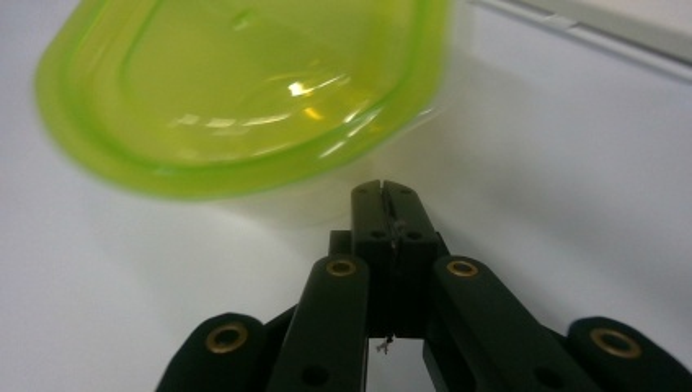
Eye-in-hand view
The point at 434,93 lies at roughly 142mm from the camera.
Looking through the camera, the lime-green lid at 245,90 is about 158mm away.
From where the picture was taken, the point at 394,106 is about 131mm away.
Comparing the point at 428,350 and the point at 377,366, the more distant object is the point at 377,366.
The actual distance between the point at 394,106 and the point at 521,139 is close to 49mm.
